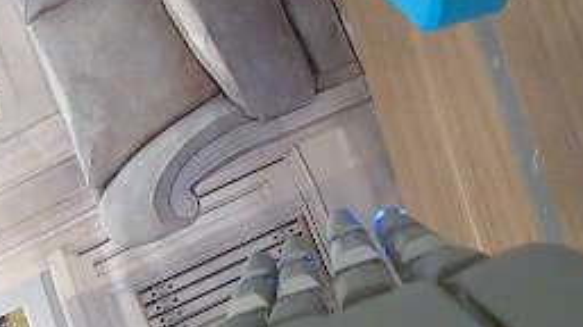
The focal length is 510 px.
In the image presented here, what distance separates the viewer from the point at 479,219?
0.348 metres

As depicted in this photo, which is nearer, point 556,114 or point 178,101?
point 556,114

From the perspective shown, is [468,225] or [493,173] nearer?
[493,173]

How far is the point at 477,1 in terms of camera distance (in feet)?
0.481

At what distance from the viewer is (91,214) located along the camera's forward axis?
514 millimetres

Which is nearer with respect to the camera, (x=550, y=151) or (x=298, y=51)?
(x=550, y=151)

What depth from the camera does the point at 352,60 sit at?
0.565 meters

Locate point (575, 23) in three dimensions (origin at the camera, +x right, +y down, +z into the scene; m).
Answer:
(0.101, -0.046, 0.208)

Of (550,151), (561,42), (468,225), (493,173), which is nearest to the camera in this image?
(561,42)

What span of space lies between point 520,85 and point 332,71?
312 millimetres

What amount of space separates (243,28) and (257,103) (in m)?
0.077

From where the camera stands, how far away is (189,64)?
0.538 meters

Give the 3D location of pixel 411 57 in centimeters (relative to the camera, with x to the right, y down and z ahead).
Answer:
(8.4, -7.0, 39.7)

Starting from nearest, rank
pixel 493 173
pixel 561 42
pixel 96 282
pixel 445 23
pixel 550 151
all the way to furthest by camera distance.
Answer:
1. pixel 445 23
2. pixel 561 42
3. pixel 550 151
4. pixel 493 173
5. pixel 96 282

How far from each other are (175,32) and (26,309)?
31.8 cm

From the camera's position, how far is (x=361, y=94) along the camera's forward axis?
557 mm

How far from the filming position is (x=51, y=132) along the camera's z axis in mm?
530

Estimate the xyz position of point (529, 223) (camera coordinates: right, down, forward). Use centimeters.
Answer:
(11.9, 2.9, 28.4)

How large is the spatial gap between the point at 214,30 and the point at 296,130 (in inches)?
5.14

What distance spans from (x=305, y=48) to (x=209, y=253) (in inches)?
8.83

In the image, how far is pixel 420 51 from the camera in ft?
1.233

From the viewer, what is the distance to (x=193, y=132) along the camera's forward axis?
1.725ft

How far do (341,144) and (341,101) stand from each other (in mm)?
42
